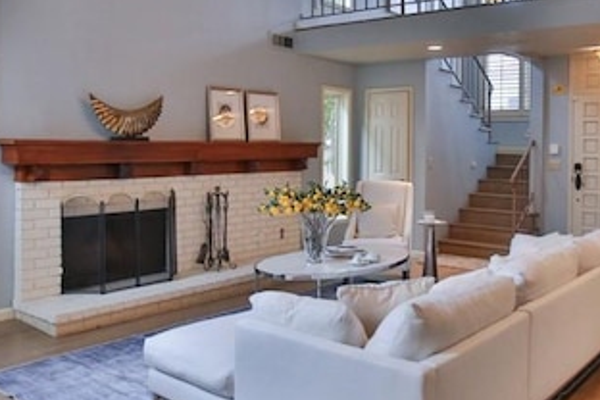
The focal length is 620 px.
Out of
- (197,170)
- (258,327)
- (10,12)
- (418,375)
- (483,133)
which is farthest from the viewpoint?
(483,133)

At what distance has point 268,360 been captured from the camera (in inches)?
98.6

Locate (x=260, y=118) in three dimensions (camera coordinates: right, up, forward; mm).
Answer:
(-413, 910, 6838)

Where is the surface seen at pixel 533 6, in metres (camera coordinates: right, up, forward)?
(2.02, 1.67, 5.08)

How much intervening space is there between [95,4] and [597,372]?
4.72m

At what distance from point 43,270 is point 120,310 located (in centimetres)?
70

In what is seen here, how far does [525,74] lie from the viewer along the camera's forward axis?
9.64m

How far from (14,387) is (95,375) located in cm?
41

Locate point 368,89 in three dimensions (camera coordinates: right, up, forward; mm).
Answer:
(911, 1460, 8018)

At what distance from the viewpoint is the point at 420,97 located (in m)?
7.53

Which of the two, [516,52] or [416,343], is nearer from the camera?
[416,343]

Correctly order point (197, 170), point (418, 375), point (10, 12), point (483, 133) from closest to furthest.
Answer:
point (418, 375)
point (10, 12)
point (197, 170)
point (483, 133)

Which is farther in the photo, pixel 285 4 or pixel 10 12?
pixel 285 4

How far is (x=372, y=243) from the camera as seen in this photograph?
19.0 ft

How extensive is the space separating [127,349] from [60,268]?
126 cm

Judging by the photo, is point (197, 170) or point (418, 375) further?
point (197, 170)

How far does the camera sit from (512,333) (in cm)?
258

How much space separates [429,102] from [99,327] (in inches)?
184

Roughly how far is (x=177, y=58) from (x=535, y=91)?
405 cm

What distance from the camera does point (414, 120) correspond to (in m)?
7.60

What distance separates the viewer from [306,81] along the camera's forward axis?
24.3 ft

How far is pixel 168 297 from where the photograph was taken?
5.24m

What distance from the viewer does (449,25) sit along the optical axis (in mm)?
5682
